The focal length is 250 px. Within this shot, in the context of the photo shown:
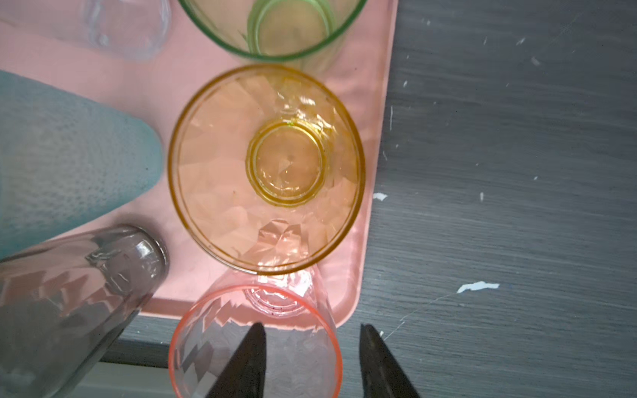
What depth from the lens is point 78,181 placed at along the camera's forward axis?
11.6 centimetres

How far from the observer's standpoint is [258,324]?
0.293ft

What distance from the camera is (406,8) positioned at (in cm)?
17.8

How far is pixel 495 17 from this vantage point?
179 millimetres

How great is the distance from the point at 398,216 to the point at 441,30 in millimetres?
132

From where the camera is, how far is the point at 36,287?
11.6 cm

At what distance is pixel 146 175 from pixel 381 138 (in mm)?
171

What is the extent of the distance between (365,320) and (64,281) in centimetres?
20.3

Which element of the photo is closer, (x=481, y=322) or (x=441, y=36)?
(x=441, y=36)

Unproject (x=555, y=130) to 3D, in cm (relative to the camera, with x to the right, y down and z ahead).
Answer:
(17.9, -4.9, 19.3)

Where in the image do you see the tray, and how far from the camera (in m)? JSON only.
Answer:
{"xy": [376, 80], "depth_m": 0.184}

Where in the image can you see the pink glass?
[209,355]

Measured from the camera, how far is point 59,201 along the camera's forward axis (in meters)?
0.107

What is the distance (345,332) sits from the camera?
0.225 meters

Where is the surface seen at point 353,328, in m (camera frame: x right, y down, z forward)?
(0.030, 0.105, 0.225)

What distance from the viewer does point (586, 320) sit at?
0.221 metres

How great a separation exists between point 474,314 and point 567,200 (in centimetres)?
11.2

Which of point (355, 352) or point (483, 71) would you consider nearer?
point (483, 71)
